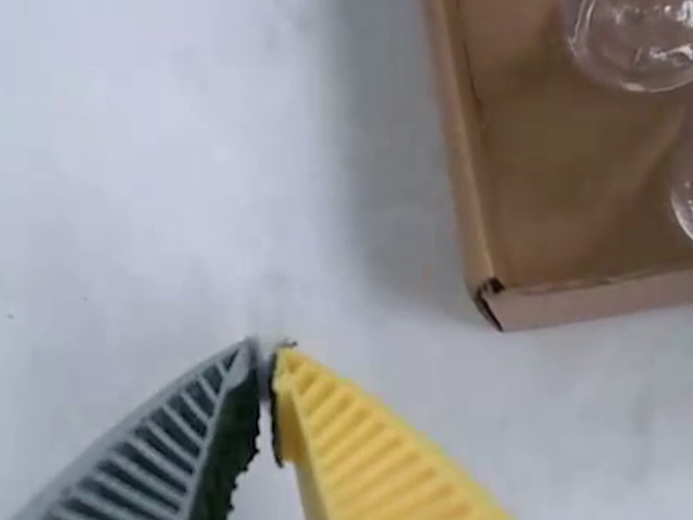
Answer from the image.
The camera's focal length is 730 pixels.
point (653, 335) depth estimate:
16.6 centimetres
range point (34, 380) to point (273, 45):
12.1 centimetres
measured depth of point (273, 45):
21.5 centimetres
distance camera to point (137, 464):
10.2 centimetres
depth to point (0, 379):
21.4 centimetres
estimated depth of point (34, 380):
21.0 centimetres
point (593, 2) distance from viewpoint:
18.6 centimetres
